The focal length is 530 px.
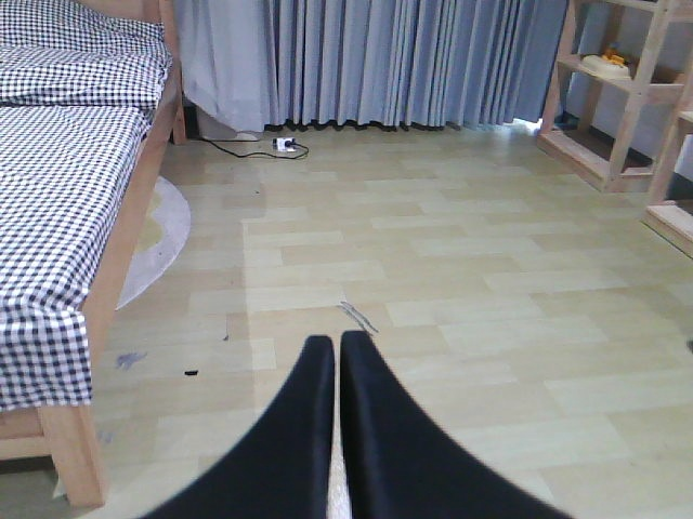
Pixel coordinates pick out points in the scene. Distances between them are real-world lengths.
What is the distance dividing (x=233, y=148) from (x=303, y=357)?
9.100ft

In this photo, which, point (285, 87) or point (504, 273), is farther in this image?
point (285, 87)

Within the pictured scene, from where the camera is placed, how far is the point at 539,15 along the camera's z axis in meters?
2.960

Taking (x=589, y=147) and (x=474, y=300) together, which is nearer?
(x=474, y=300)

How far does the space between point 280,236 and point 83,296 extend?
3.653 feet

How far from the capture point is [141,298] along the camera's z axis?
163.7cm

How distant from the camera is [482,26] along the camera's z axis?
2.938 meters

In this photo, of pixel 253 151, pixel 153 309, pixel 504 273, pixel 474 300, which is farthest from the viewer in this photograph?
pixel 253 151

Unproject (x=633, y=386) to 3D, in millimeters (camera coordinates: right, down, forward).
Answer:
(792, 396, 1432)

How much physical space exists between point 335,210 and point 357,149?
0.727 meters

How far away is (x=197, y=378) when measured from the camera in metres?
1.361

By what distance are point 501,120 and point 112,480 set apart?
2.859 meters

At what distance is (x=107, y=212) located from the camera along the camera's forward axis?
1.179 meters

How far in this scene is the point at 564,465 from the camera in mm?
1207

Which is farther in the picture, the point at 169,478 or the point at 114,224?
the point at 114,224

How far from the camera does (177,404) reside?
4.216 feet

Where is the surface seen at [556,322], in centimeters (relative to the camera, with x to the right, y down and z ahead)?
(67.8, 26.3, 165.4)

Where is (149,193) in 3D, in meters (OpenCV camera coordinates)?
(-0.579, -0.139, 1.691)

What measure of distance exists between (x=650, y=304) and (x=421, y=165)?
1.249 metres

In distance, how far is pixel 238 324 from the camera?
156.0cm

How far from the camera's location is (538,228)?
85.88 inches

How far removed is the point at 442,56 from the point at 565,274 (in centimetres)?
158.6

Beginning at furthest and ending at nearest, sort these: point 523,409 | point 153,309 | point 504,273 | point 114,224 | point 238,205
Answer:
point 238,205 → point 504,273 → point 153,309 → point 523,409 → point 114,224
